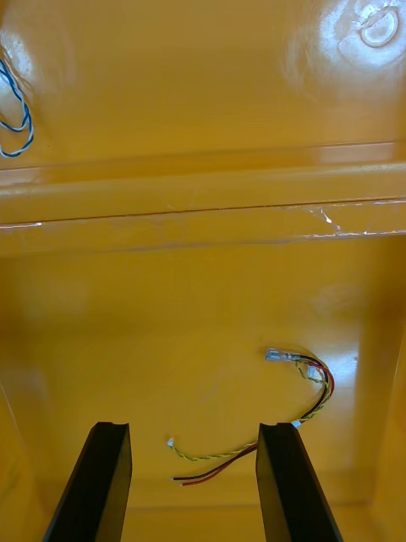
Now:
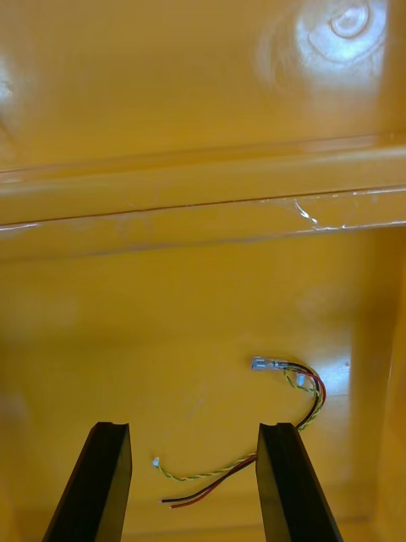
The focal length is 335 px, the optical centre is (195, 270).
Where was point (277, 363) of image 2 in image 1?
[290, 355]
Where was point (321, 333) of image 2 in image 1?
[333, 328]
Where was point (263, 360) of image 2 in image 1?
[277, 352]
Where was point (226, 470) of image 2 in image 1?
[235, 453]
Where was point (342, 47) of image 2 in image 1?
[371, 55]
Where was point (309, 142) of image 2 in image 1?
[333, 147]
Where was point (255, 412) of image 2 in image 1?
[265, 400]
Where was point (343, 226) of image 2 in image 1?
[364, 233]
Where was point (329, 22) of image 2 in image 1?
[359, 31]
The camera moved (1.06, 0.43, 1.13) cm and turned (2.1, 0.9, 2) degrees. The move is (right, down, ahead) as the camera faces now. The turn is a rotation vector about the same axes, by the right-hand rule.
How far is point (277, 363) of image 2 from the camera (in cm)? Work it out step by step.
In image 1: (290, 355)
Lens distortion: small
Without the rotation = (290, 355) rotated by (-2.1, -0.9, -2) degrees = (288, 364)
Disparity in x = 288 - 277 = 11 px
Pixels from centre = 288 - 195 = 93 px
Depth = (focal length * move right - pixels from centre * move ahead) / disparity = (335 * 1.06 - 93 * 1.13) / 11 = (355.1 - 105.09) / 11 = 250.01 / 11 = 22.7 cm
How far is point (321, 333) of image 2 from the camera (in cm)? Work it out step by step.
In image 1: (333, 328)
Lens distortion: small
Without the rotation = (333, 328) rotated by (-2.1, -0.9, -2) degrees = (330, 336)
Disparity in x = 330 - 321 = 9 px, too small to triangulate
Estimated depth: about 22.4 cm
